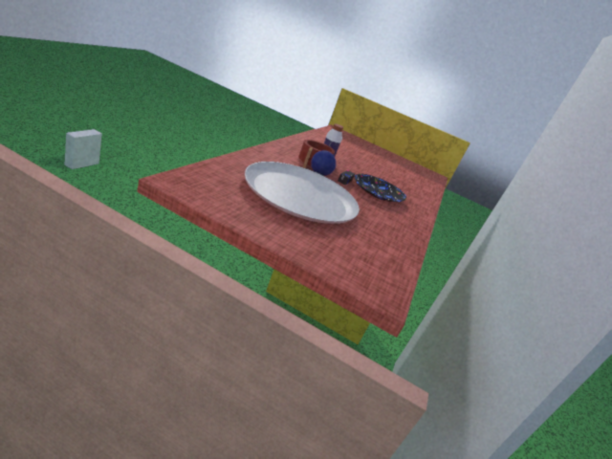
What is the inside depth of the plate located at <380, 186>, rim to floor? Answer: 1.6 centimeters
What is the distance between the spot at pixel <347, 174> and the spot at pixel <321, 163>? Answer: 9.2 centimeters
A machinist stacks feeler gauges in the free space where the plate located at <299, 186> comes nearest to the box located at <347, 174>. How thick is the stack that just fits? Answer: 6.9 centimeters
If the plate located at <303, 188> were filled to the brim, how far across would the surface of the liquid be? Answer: 26.5 centimeters
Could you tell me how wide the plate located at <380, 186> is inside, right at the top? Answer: 14.7 centimeters
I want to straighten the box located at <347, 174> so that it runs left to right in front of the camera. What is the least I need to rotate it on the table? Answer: 64 deg
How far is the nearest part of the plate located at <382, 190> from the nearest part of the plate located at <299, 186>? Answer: 8.0 centimeters
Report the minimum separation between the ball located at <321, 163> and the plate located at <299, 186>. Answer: 2.2 centimeters
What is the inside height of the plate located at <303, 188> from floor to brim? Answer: 1.7 centimeters
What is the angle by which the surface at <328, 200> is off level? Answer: 0 deg
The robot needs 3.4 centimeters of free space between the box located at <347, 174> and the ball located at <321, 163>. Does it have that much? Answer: Nope
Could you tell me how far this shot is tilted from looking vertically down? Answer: 63 deg
